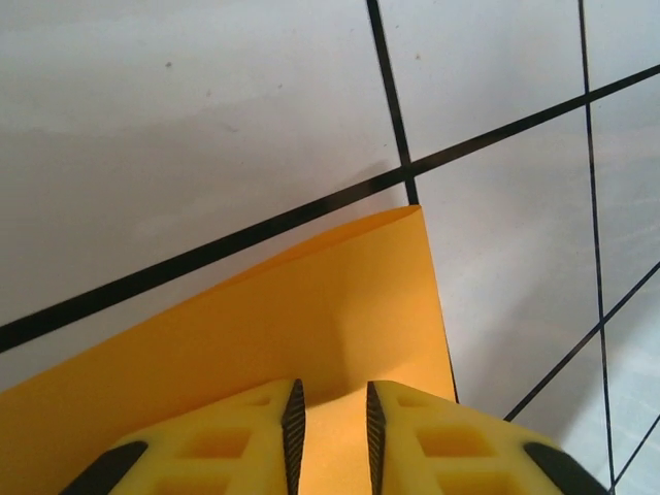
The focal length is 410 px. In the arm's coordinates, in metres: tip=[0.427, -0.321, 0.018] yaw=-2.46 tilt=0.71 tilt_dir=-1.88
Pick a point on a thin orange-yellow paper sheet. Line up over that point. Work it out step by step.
Thin orange-yellow paper sheet: pixel (337, 314)
Going straight down, the gripper lands at: (327, 393)
Gap right in the picture: about 0.002 m
Gap up in the picture: about 0.019 m
Picture right, in the arm's axes = (cos(yaw), sin(yaw)) = (cos(-2.46), sin(-2.46)) = (-0.777, -0.630)
Picture up, in the arm's axes = (-sin(yaw), cos(yaw)) = (0.630, -0.777)
Move = gap right * picture right + gap up * picture up = 0.002 * (-0.777, -0.630) + 0.019 * (0.630, -0.777) = (0.010, -0.016) m
Target = tip + move = (0.427, -0.321) + (0.010, -0.016) = (0.437, -0.337) m
Length of the move = sqrt(0.010^2 + (-0.016)^2) = 0.019 m
Lined up already (within 0.02 m)? 0.019 < 0.02, so yes
